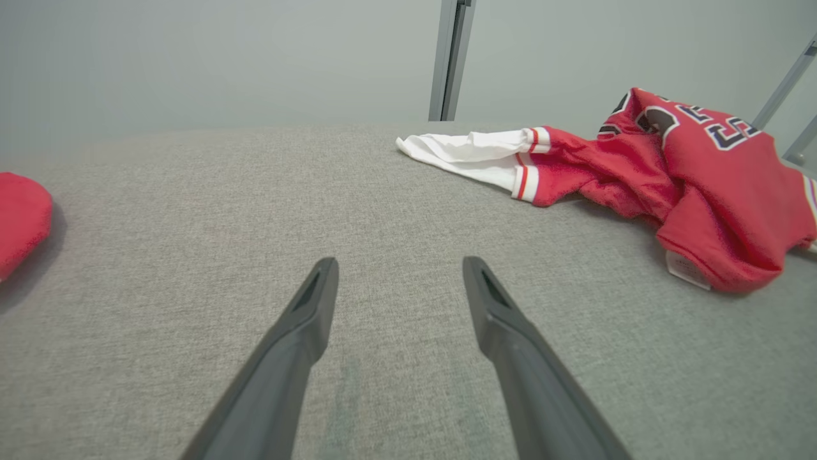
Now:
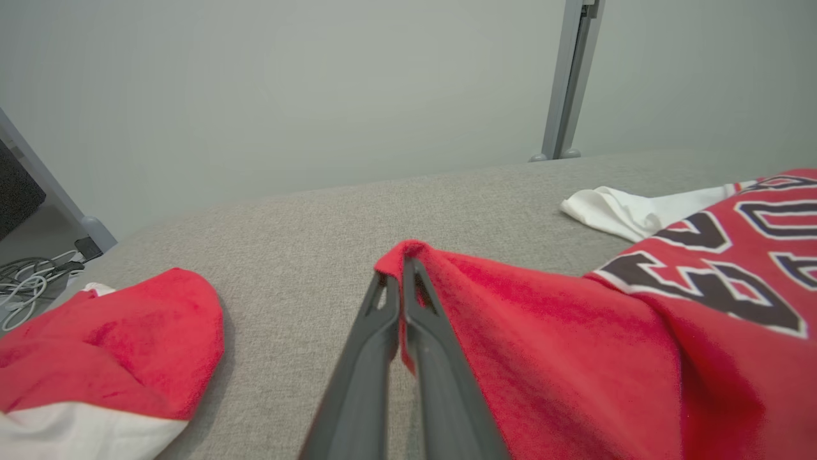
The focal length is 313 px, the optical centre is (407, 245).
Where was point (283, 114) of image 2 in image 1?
[163, 60]
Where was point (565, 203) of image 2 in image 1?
[398, 142]
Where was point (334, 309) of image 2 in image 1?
[170, 210]
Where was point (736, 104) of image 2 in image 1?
[587, 99]
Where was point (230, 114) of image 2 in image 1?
[100, 53]
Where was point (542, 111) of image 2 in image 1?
[427, 87]
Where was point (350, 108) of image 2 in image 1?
[238, 61]
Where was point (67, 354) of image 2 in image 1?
out of view
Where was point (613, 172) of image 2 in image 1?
[455, 128]
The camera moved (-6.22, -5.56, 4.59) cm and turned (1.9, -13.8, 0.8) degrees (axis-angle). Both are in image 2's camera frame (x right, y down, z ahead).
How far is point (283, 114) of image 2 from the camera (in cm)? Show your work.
In image 1: (163, 60)
Lens distortion: too large to triangulate
Depth ≈ 54.6 cm
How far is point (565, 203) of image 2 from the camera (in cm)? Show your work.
In image 1: (398, 142)
Lens distortion: small
Corrected for the turn = (398, 142) rotated by (-1.9, 13.8, -0.8) degrees = (473, 151)
Shift in x = 473 - 565 = -92 px
Pixels from centre = 473 - 407 = 66 px
Depth = (focal length · move right - pixels from centre · move ahead) / shift = (313 · (-6.22) - 66 · 4.59) / (-92) = (-1946.86 - 302.94) / (-92) = -2249.8 / (-92) = 24.5 cm
